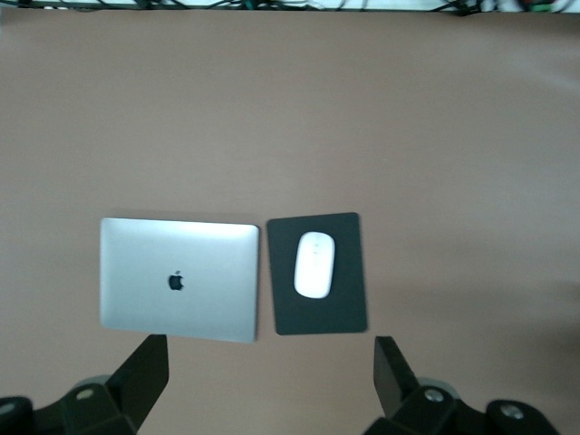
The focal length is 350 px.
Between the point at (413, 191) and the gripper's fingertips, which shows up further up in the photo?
the point at (413, 191)
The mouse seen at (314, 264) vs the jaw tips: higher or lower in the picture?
higher
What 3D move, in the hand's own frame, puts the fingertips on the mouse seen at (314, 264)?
4.6 cm right / 4.7 cm down / 42.3 cm forward
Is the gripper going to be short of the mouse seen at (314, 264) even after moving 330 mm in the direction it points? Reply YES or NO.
YES
